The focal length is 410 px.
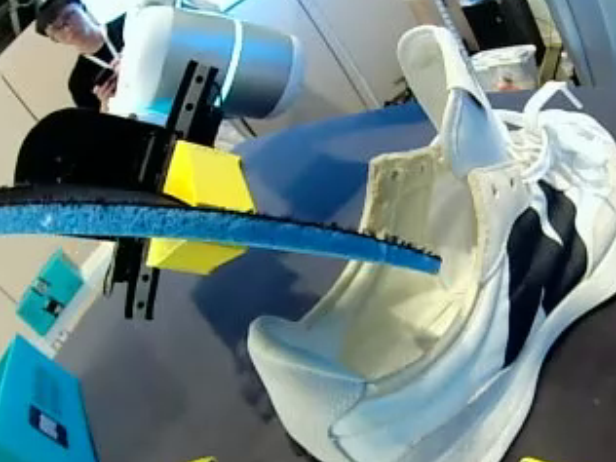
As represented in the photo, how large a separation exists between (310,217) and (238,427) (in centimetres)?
25.9

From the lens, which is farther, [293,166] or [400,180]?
[293,166]

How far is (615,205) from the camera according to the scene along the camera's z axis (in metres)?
0.186

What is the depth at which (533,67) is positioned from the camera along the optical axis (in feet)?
6.376

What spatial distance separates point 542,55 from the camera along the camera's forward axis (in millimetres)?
2163

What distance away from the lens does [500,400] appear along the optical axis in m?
0.158

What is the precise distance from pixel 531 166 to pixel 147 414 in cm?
41.3

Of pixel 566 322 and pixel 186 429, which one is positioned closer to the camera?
pixel 566 322

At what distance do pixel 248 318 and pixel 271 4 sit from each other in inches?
92.29

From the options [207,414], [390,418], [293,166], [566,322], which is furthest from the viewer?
[293,166]

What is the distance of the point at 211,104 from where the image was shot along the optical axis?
8.22 inches

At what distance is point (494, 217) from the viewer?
0.146 m

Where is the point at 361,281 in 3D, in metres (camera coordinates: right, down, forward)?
(0.026, 0.024, 0.195)

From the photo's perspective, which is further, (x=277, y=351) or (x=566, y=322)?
(x=566, y=322)

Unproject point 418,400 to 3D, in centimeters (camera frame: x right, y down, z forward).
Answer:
(3.8, 5.9, 13.3)

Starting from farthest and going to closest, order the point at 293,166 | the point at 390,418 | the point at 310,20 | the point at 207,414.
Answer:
the point at 310,20
the point at 293,166
the point at 207,414
the point at 390,418

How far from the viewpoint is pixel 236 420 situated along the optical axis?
0.974 ft

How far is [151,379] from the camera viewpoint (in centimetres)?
43.1

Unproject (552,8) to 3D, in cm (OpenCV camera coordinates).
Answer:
(43.6, -45.9, 61.1)

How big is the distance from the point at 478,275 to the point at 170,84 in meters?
0.306

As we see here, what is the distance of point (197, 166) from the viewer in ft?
0.458

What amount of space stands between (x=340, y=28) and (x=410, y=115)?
2.250m

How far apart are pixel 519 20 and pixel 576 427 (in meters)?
2.613
